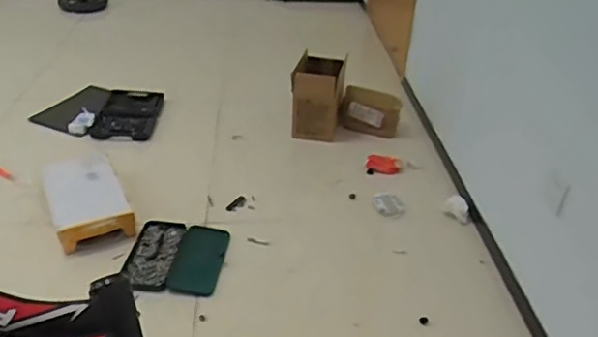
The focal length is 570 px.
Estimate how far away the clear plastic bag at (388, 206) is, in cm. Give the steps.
Opposite edges: (373, 205), (403, 205)
Actual span ≈ 8.9 cm
Apparent span = 403 - 373 = 30 px
Distance from the camera = focal length · actual span / apparent span = 570 · 8.9 / 30 = 169.1 cm
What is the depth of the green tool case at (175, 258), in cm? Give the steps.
Opposite edges: (125, 260), (224, 260)
Actual span ≈ 25.8 cm
Apparent span = 224 - 125 = 99 px
Distance from the camera = focal length · actual span / apparent span = 570 · 25.8 / 99 = 148.5 cm
